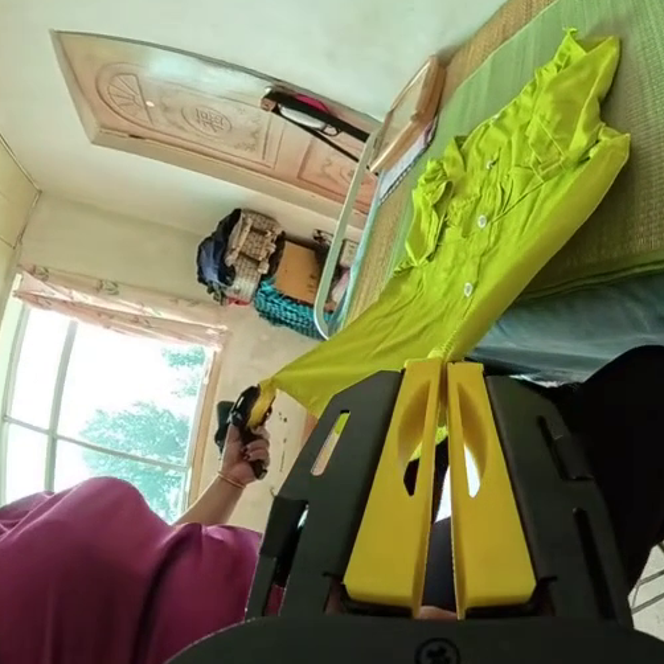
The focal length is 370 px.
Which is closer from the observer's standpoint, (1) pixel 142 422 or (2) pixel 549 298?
(2) pixel 549 298

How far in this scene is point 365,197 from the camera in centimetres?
225.1

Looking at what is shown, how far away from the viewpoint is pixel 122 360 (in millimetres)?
3067

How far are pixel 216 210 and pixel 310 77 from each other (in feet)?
5.256

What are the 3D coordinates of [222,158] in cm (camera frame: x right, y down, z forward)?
(-73.1, -108.7, 222.2)

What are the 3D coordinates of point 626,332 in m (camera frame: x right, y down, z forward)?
(0.318, -0.007, 0.317)

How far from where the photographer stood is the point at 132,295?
2.987 metres

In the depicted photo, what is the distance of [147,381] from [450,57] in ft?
10.367

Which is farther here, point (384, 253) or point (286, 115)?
point (286, 115)

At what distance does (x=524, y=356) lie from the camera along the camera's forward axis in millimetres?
556

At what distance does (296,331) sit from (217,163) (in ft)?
4.998

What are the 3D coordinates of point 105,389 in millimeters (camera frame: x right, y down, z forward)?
(-2054, 443, 3034)

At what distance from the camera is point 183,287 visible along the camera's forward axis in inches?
123.59

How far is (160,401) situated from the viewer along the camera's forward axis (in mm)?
3127

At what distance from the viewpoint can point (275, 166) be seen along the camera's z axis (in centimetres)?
217.8

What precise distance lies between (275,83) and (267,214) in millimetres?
1238

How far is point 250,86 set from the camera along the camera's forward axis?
1491mm

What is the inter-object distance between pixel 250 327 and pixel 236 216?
104.7 cm

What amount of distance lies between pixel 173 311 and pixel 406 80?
8.305 ft

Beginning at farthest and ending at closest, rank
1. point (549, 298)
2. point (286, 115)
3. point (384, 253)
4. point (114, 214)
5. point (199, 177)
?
point (114, 214) > point (199, 177) > point (286, 115) > point (384, 253) > point (549, 298)

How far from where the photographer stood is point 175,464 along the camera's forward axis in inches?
122.79

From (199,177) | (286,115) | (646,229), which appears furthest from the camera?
(199,177)

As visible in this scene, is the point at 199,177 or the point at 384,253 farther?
the point at 199,177
